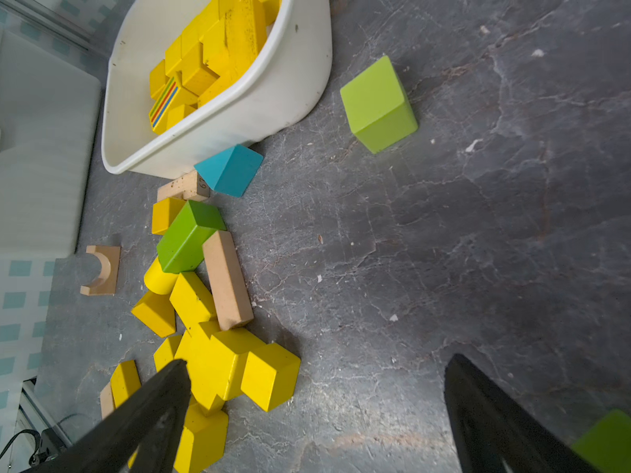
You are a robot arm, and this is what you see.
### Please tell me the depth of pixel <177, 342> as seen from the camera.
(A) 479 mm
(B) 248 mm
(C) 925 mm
(B) 248 mm

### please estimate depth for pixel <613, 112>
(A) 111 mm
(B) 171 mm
(A) 111 mm

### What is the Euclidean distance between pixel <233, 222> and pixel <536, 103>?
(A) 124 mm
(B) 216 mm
(B) 216 mm

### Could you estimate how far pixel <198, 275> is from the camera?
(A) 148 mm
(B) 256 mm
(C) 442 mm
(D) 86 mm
(B) 256 mm

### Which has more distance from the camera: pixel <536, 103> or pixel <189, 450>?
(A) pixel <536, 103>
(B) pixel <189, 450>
(B) pixel <189, 450>

